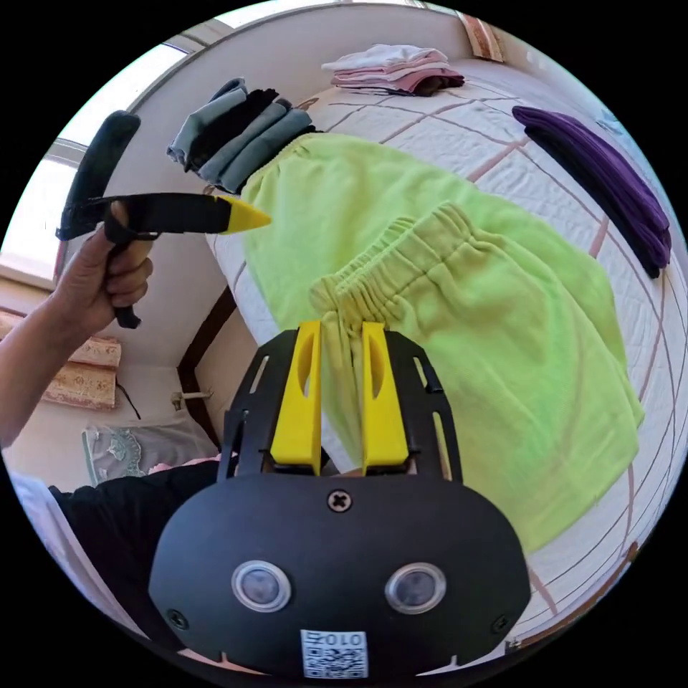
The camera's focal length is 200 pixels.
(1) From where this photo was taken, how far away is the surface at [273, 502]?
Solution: 4.4 cm
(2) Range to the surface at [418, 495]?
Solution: 4.6 cm
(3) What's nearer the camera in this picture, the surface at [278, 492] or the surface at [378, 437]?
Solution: the surface at [278, 492]
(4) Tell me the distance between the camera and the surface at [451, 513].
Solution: 4.1 cm
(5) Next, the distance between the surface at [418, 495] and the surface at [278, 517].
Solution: 3.9 cm
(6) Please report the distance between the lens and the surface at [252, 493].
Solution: 4.5 cm
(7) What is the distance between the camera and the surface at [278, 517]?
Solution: 4.1 cm
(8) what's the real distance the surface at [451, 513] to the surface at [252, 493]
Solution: 5.7 cm
